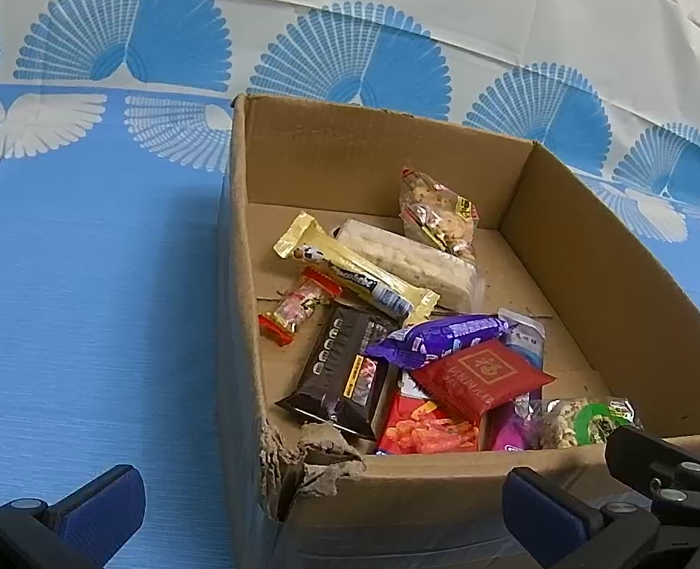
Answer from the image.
What's the distance to point (510, 290) from the camera position in centimeters? Just the number.
46.8
Compute the norm of the vector from point (388, 563) to point (579, 133). Measure in centimeters. Just the number.
78.7
Ranking point (354, 113) and point (268, 91) by distance from the camera, which comes out farther?
point (268, 91)
